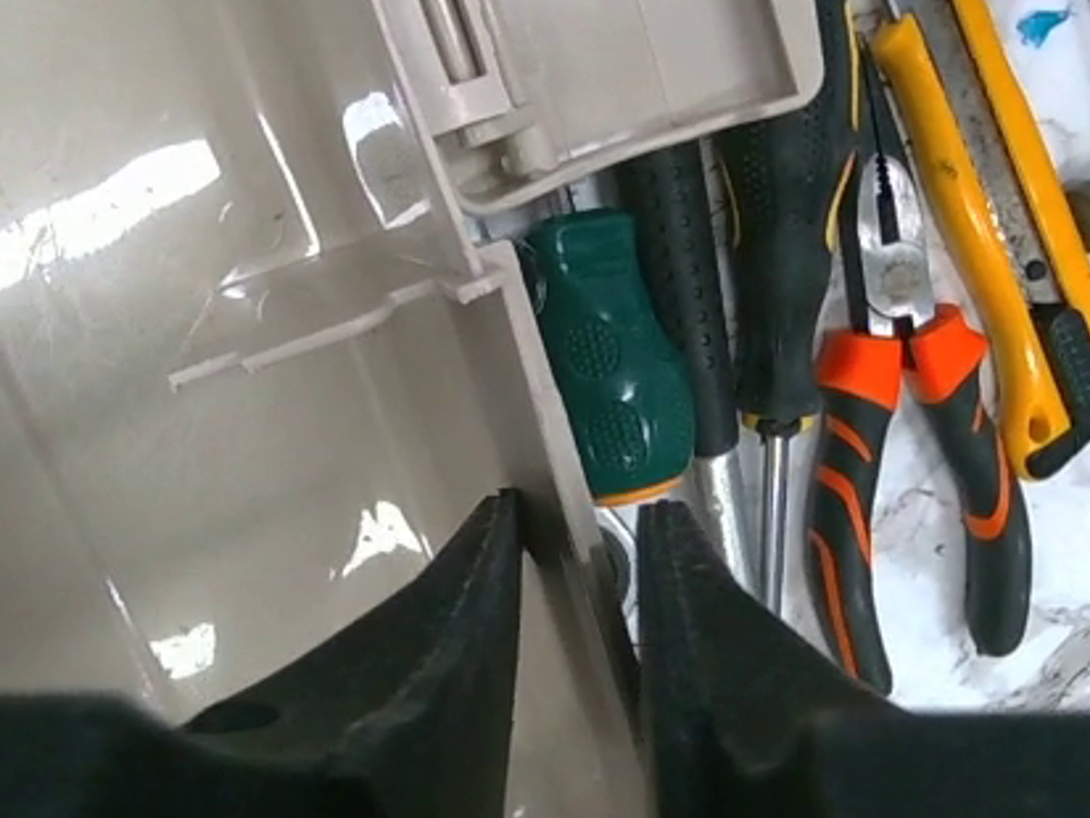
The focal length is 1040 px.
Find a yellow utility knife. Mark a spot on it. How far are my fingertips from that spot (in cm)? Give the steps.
Where the fingertips would meet: at (590, 525), depth ≈ 14.9 cm
Yellow utility knife: at (983, 159), depth ≈ 24.4 cm
Ahead = object depth − fingertip depth = 24.4 − 14.9 = 9.5 cm
Right of the fingertips ≈ 8.9 cm
Down from the fingertips ≈ -7.4 cm
Distance = √(ahead² + right² + down²) = √(9.5² + 8.9² + (-7.4)²) = 15.0 cm
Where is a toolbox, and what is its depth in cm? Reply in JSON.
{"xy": [186, 40], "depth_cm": 19.5}
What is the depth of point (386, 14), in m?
0.111
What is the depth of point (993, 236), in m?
0.245
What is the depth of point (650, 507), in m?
0.135
